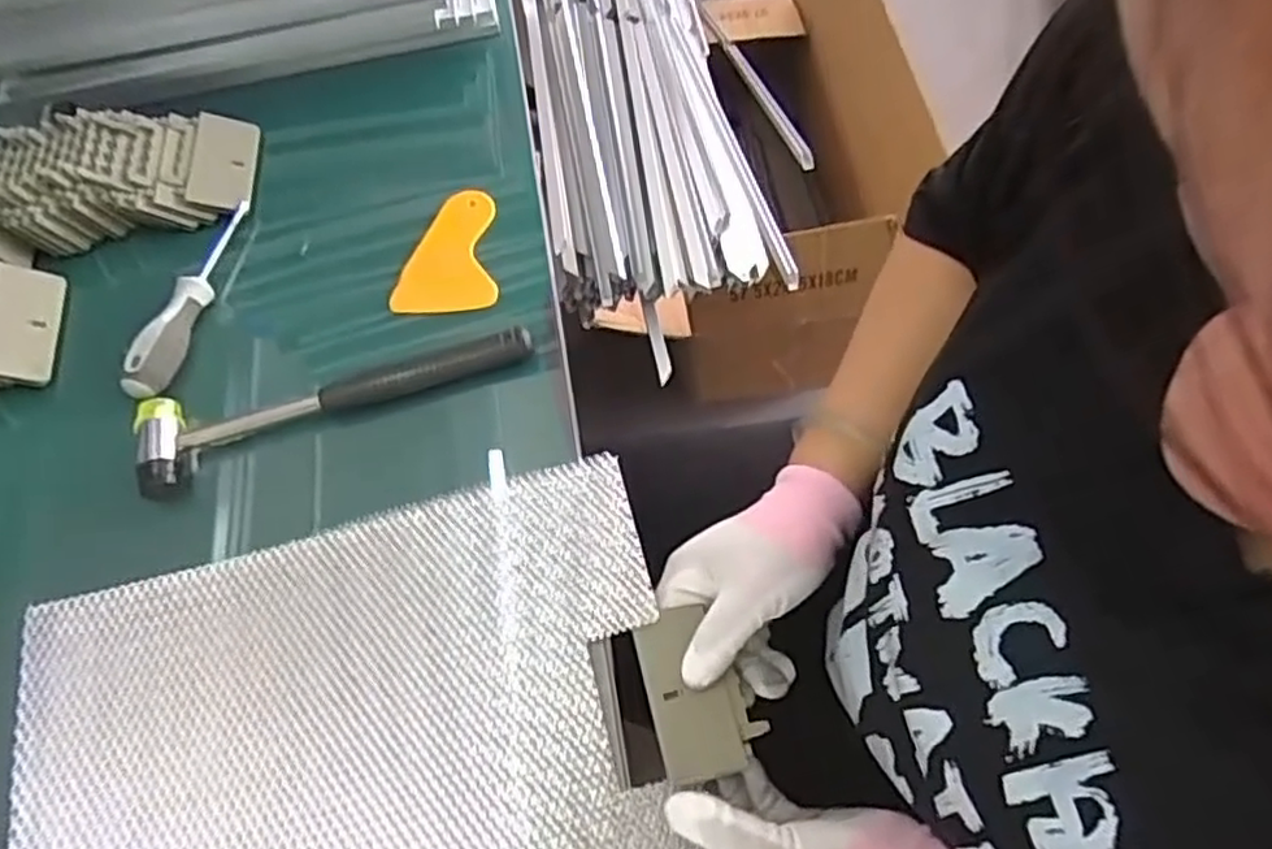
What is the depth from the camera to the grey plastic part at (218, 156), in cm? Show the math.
Edge pixels: (229, 118), (216, 213)
True size across the view: about 7.2 cm
Apparent size = sqrt((229 - 216)^2 + (213 - 118)^2) = 96 px
Focal length: about 810 px
Distance = focal length * true size / apparent size = 810 * 7.2 / 96 = 60.8 cm
